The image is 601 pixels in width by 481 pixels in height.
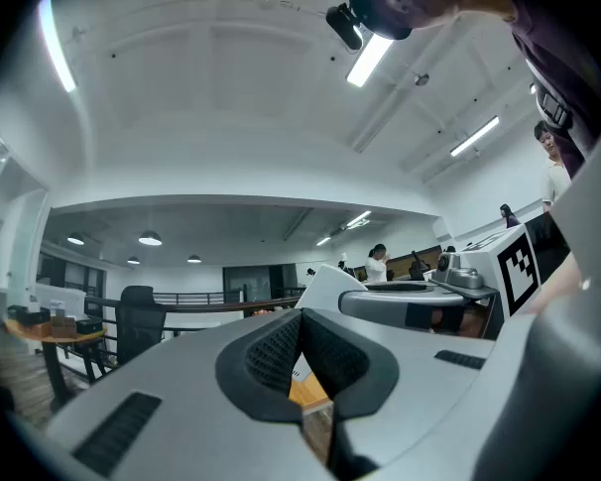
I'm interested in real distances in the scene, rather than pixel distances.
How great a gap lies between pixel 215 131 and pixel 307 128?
5.688ft

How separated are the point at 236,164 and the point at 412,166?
175.98 inches

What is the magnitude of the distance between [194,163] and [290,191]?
144.4 centimetres

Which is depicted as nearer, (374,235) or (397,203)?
(397,203)

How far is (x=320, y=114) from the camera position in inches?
90.77

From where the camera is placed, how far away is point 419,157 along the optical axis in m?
3.194

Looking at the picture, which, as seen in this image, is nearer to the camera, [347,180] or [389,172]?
[347,180]

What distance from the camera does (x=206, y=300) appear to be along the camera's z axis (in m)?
6.176

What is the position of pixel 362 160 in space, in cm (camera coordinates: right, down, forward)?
(136.7, -177.6, 292.3)

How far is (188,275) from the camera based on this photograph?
602.0cm

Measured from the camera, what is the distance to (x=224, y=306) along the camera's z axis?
1.467m

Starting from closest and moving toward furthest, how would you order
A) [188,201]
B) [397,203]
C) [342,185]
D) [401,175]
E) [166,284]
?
[188,201]
[342,185]
[397,203]
[401,175]
[166,284]

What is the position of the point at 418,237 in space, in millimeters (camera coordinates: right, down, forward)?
(4230, -90, 4578)

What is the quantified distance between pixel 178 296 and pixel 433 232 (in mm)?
10628

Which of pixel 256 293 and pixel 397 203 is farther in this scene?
pixel 256 293

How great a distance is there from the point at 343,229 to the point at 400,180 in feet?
9.897

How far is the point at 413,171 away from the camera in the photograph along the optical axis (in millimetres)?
3706

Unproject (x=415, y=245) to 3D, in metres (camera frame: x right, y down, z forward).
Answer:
(4.173, 0.199, 4.678)

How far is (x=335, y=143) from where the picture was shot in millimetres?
2798

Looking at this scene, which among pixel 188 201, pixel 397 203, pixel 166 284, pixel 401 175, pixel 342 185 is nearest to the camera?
pixel 188 201

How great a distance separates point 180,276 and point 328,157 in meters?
7.695

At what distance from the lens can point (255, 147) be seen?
2.118 meters

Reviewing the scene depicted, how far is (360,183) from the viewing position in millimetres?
2652
